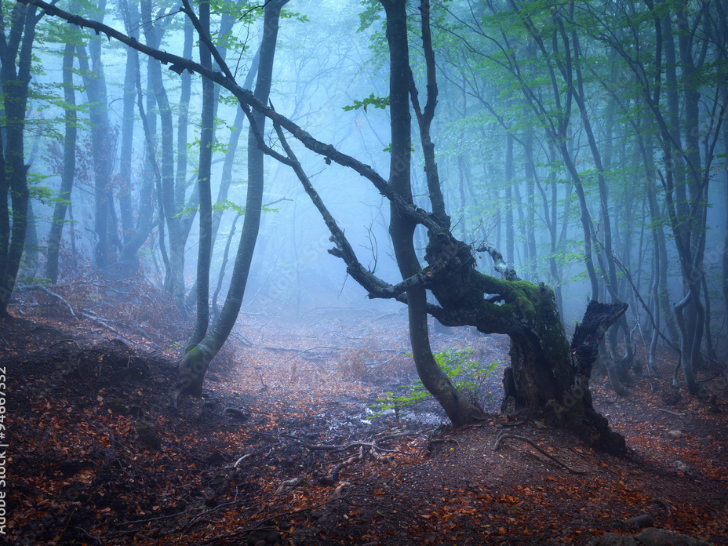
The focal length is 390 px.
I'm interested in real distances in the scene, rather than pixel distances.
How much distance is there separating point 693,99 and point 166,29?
1915 cm

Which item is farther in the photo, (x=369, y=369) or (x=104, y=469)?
(x=369, y=369)

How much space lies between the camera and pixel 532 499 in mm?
4087

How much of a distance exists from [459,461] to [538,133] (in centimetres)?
1772

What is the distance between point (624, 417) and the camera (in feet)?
27.8

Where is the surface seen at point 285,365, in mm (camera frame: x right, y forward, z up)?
(-2714, 13585, -3211)

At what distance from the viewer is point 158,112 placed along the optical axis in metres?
15.9

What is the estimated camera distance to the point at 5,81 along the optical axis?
8.61m

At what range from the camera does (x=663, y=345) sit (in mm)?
14170

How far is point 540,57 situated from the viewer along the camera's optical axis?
10405mm

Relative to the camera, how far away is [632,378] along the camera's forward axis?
10488 millimetres

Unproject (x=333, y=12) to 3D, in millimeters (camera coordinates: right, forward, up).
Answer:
(-1841, 24107, 16015)

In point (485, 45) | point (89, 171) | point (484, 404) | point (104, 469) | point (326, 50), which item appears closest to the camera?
point (104, 469)

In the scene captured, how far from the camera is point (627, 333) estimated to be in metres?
10.3

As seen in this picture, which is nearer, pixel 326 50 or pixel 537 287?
pixel 537 287

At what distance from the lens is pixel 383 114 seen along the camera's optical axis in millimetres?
25503

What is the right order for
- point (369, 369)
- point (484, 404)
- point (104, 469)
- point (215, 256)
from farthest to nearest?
1. point (215, 256)
2. point (369, 369)
3. point (484, 404)
4. point (104, 469)

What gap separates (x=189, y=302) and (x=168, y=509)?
11773mm

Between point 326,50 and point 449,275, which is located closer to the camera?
point 449,275

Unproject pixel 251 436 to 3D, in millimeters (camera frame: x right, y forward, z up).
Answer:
(-1936, 6797, -2821)

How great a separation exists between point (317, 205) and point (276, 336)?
1432 cm

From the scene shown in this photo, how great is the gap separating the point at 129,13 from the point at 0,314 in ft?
45.2

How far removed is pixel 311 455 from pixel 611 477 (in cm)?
428
